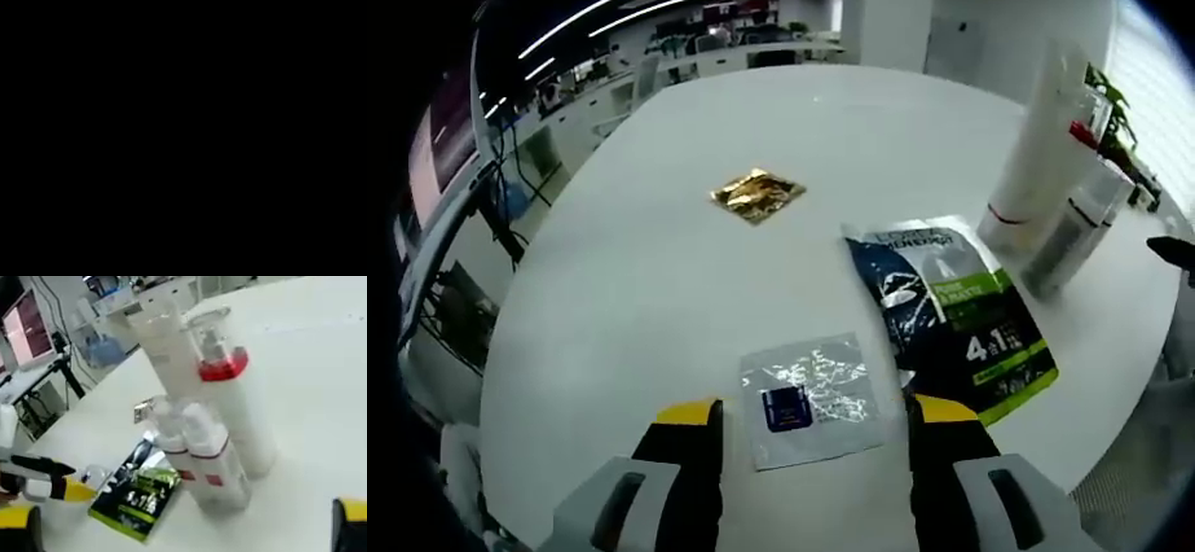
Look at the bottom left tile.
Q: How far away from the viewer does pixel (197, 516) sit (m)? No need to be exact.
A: About 0.24 m.
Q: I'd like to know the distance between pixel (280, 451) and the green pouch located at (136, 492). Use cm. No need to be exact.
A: About 18 cm.
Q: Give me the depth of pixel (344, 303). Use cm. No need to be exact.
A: About 50 cm.
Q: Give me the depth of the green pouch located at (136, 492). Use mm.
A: About 302 mm.
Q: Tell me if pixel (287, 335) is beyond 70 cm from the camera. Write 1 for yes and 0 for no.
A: 0
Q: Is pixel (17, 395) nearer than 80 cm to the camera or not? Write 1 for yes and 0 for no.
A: 1
